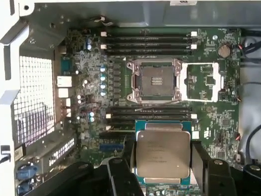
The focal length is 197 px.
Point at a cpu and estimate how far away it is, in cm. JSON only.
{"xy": [162, 154], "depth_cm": 15.5}
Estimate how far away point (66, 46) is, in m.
0.317
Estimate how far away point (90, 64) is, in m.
0.338
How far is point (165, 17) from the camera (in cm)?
28.2
